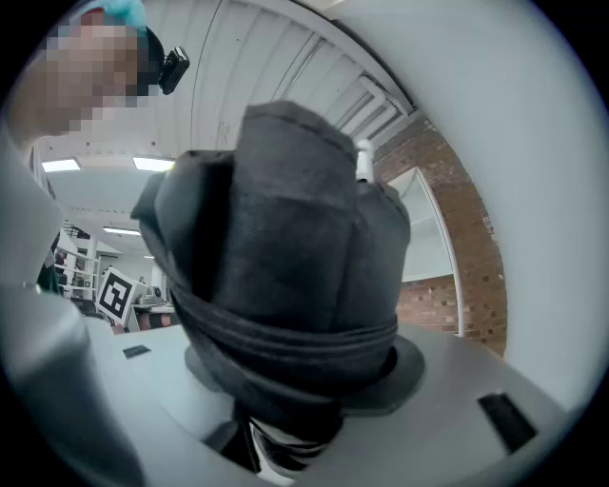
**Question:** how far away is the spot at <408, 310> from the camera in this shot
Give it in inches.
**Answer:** 36.6 inches

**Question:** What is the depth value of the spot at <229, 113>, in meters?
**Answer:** 1.077 meters

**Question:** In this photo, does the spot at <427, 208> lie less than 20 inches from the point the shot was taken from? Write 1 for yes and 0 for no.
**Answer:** 0

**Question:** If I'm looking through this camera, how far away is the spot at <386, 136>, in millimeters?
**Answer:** 1165 millimeters

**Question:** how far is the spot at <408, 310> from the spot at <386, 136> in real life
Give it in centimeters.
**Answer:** 163.5 centimeters

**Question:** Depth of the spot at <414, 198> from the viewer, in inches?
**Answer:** 36.1 inches

